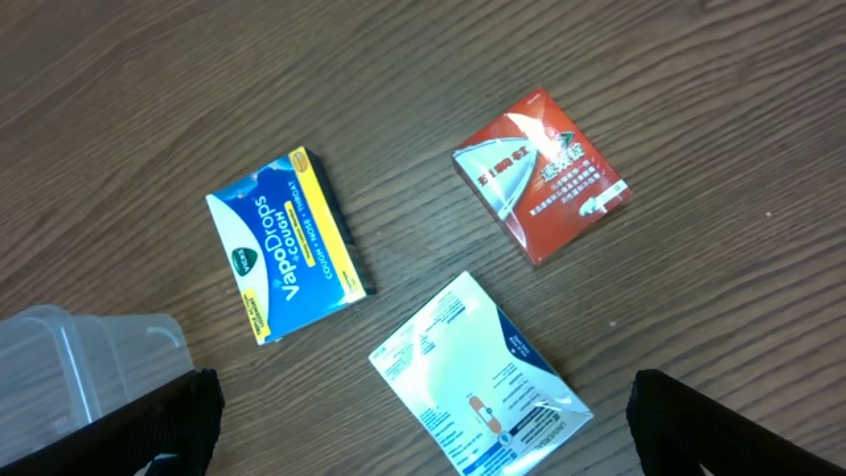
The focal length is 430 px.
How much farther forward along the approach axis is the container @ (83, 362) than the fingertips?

~106 millimeters.

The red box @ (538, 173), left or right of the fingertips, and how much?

Right: 71 millimeters.

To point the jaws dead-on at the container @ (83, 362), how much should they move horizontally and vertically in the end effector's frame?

Left: 180 millimeters, down: 85 millimeters.

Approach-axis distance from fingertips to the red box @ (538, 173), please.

~180 millimeters.

